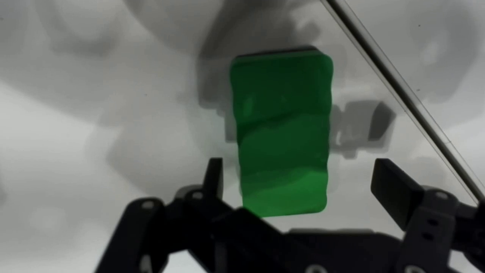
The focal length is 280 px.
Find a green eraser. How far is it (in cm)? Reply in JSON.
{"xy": [280, 80], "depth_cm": 14.1}
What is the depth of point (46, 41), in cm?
15.3
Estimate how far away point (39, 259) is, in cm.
21.8
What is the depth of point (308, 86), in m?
0.14
